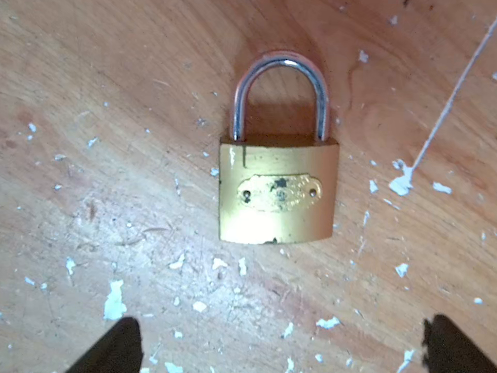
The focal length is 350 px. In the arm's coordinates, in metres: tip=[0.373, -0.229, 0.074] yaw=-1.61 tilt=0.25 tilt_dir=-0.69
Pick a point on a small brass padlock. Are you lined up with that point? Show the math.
Small brass padlock: at (277, 185)
Where the gripper would land: (259, 238)
Gap right in the image ≈ 0.007 m
Gap up in the image ≈ 0.021 m
Image right, in the arm's axes = (cos(yaw), sin(yaw)) = (cos(-1.61), sin(-1.61)) = (-0.039, -0.999)
Image up, in the arm's axes = (-sin(yaw), cos(yaw)) = (0.999, -0.039)
Move = gap right × image right + gap up × image up = 0.007 × (-0.039, -0.999) + 0.021 × (0.999, -0.039) = (0.021, -0.008) m
Target = tip + move = (0.373, -0.229) + (0.021, -0.008) = (0.394, -0.237) m
Distance to move = √(0.021² + (-0.008)²) = 0.022 m
Lined up (within 0.02 m)? 0.022 ≥ 0.02, so no
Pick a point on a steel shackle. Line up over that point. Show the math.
Steel shackle: at (274, 59)
Where the gripper would land: (259, 238)
Gap right in the image ≈ 0.008 m
Gap up in the image ≈ 0.065 m
Image right, in the arm's axes = (cos(yaw), sin(yaw)) = (cos(-1.61), sin(-1.61)) = (-0.039, -0.999)
Image up, in the arm's axes = (-sin(yaw), cos(yaw)) = (0.999, -0.039)
Move = gap right × image right + gap up × image up = 0.008 × (-0.039, -0.999) + 0.065 × (0.999, -0.039) = (0.065, -0.011) m
Target = tip + move = (0.373, -0.229) + (0.065, -0.011) = (0.438, -0.240) m
Distance to move = √(0.065² + (-0.011)²) = 0.066 m
Lined up before moving (within 0.02 m)? 0.066 ≥ 0.02, so no
